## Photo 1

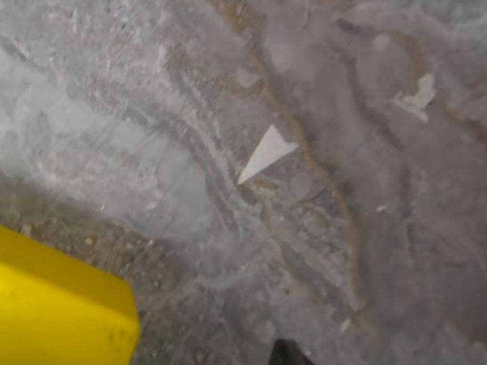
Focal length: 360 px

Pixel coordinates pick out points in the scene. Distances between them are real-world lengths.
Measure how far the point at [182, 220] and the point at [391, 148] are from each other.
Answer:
2.6 inches.
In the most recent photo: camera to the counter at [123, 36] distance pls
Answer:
3.8 inches.
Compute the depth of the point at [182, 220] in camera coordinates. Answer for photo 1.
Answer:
4.2 inches.
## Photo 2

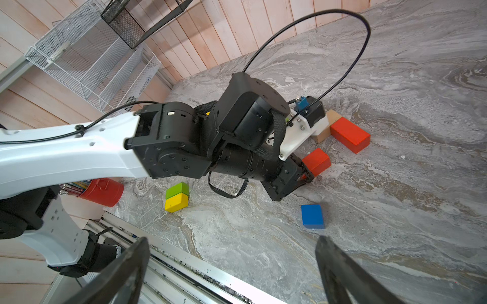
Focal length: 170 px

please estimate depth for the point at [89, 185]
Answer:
23.1 inches.
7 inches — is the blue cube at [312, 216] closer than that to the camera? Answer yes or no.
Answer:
No.
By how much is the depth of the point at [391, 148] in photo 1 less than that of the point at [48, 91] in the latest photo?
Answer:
18.6 inches.
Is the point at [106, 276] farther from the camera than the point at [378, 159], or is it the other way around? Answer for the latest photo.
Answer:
The point at [378, 159].
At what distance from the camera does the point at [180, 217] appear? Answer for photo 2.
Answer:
18.0 inches.
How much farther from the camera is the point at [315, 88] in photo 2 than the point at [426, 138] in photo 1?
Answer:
12.3 inches.
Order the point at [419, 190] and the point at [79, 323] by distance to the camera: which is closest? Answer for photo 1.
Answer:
The point at [79, 323].
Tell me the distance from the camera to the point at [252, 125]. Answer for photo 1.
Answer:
4.4 inches.
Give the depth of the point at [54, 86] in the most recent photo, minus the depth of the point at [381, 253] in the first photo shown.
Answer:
19.0 inches.
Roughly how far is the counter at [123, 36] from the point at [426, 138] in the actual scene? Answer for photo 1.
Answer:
3.8 inches.
